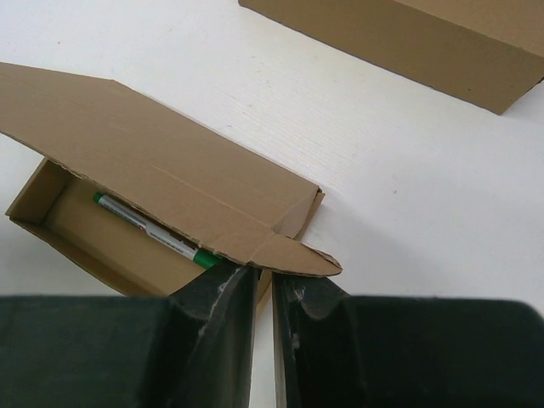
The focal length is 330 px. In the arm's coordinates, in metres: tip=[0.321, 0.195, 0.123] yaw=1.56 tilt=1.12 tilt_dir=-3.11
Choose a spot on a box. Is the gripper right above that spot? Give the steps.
Box: at (477, 50)
Where the gripper would land: (264, 243)
Gap right in the picture ≈ 0.148 m
Gap up in the picture ≈ 0.149 m
Picture right, in the arm's axes = (cos(yaw), sin(yaw)) = (cos(1.56), sin(1.56)) = (0.011, 1.000)
Picture up, in the arm's axes = (-sin(yaw), cos(yaw)) = (-1.000, 0.011)
Move = gap right * picture right + gap up * picture up = 0.148 * (0.011, 1.000) + 0.149 * (-1.000, 0.011) = (-0.147, 0.150) m
Target = tip + move = (0.321, 0.195) + (-0.147, 0.150) = (0.174, 0.345) m
Distance to move = sqrt((-0.147)^2 + 0.150^2) = 0.210 m
Lined up (within 0.02 m)? 0.210 >= 0.02, so no
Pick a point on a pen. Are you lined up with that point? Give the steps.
Pen: at (201, 257)
Where the gripper would land: (264, 243)
Gap right in the picture ≈ -0.057 m
Gap up in the picture ≈ 0.002 m
Picture right, in the arm's axes = (cos(yaw), sin(yaw)) = (cos(1.56), sin(1.56)) = (0.011, 1.000)
Picture up, in the arm's axes = (-sin(yaw), cos(yaw)) = (-1.000, 0.011)
Move = gap right * picture right + gap up * picture up = -0.057 * (0.011, 1.000) + 0.002 * (-1.000, 0.011) = (-0.003, -0.057) m
Target = tip + move = (0.321, 0.195) + (-0.003, -0.057) = (0.318, 0.138) m
Distance to move = sqrt((-0.003)^2 + (-0.057)^2) = 0.057 m
Lined up (within 0.02 m)? 0.057 >= 0.02, so no
